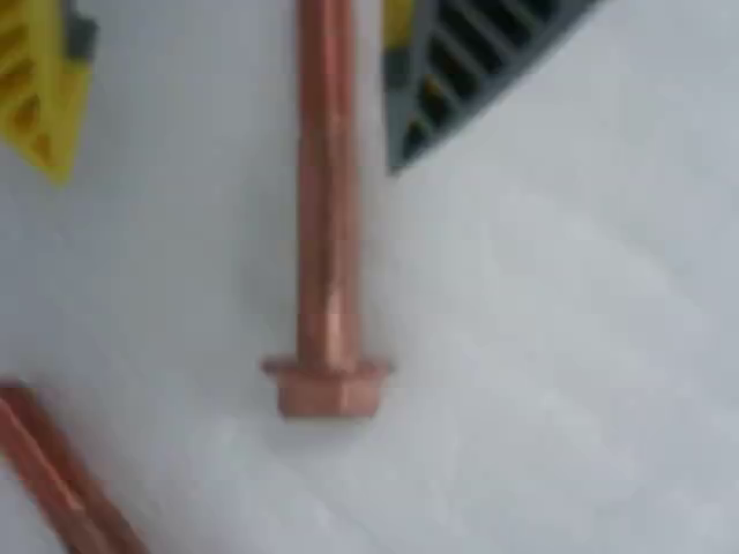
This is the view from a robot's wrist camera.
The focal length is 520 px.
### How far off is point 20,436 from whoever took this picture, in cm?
Around 16.4 cm.

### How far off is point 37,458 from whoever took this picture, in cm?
Around 16.3 cm.

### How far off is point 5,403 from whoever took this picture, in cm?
Around 16.6 cm.

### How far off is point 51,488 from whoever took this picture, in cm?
Around 16.2 cm.

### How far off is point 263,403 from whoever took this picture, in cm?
Around 18.0 cm.

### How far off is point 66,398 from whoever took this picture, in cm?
Around 17.5 cm.

